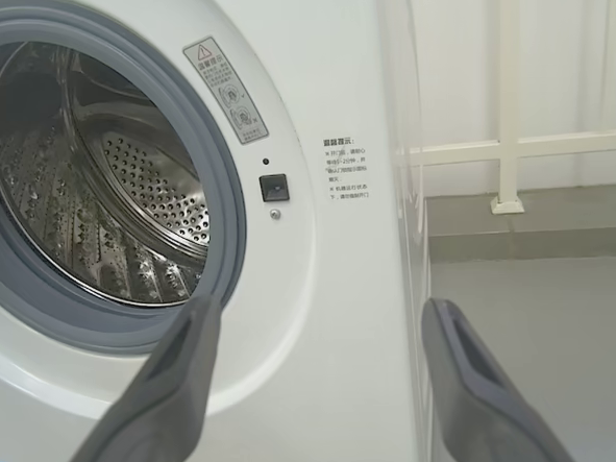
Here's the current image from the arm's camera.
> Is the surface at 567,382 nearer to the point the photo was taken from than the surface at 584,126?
yes
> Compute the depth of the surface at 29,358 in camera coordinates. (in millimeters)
about 540 mm
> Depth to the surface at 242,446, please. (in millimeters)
about 507 mm
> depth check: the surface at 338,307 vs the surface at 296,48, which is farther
the surface at 338,307
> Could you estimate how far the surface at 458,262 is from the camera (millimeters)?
about 1086 mm
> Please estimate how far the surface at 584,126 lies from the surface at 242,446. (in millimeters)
about 944 mm
